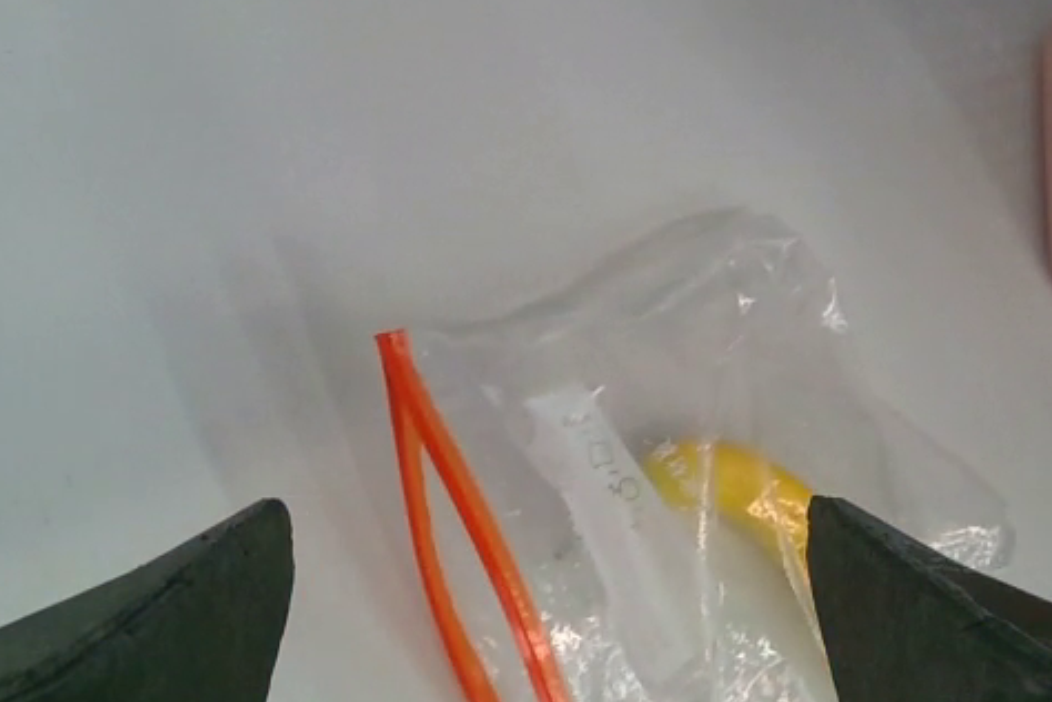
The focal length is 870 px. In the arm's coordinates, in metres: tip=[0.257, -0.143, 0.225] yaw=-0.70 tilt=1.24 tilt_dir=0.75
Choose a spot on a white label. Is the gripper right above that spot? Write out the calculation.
White label: at (635, 540)
Going straight down, the gripper lands at: (384, 633)
Gap right in the image ≈ 0.088 m
Gap up in the image ≈ 0.032 m
Image right, in the arm's axes = (cos(yaw), sin(yaw)) = (cos(-0.70), sin(-0.70)) = (0.765, -0.644)
Image up, in the arm's axes = (-sin(yaw), cos(yaw)) = (0.644, 0.765)
Move = gap right × image right + gap up × image up = 0.088 × (0.765, -0.644) + 0.032 × (0.644, 0.765) = (0.088, -0.032) m
Target = tip + move = (0.257, -0.143) + (0.088, -0.032) = (0.345, -0.175) m
Distance to move = √(0.088² + (-0.032)²) = 0.094 m
Lined up (within 0.02 m)? 0.094 ≥ 0.02, so no
